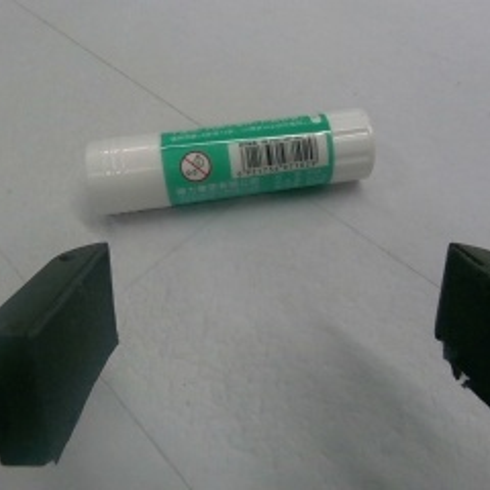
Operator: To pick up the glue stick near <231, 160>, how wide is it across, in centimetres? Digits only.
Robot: 2.5
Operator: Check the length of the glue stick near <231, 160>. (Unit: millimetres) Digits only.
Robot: 96
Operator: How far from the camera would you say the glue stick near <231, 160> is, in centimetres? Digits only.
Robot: 14.6
